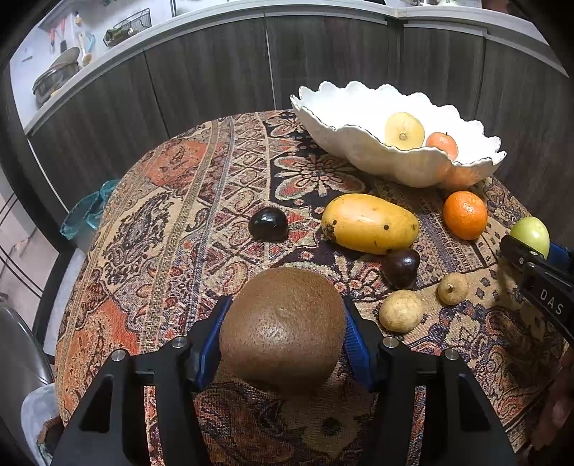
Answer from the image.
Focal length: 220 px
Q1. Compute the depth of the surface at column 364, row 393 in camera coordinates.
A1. 9.2 centimeters.

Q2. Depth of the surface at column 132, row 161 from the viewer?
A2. 70.1 centimeters.

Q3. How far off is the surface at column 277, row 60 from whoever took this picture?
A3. 50.7 centimeters.

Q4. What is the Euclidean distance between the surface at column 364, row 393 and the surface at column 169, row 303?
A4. 13.5 centimeters.

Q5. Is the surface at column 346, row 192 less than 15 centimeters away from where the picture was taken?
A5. Nope.

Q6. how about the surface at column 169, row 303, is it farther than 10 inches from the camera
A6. Nope.

